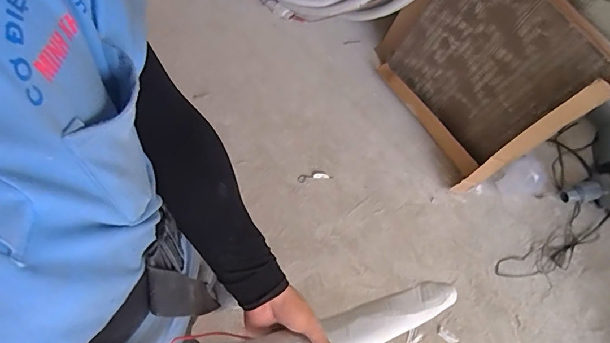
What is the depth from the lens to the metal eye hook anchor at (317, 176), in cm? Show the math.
Edge pixels: (298, 181), (332, 176)
True size across the line of sight: about 12.5 cm
Size in the image = sqrt((332 - 298)^2 + (181 - 176)^2) = 34 px
Focal length: about 420 px
Distance = focal length * true size / size in the image = 420 * 12.5 / 34 = 154.4 cm
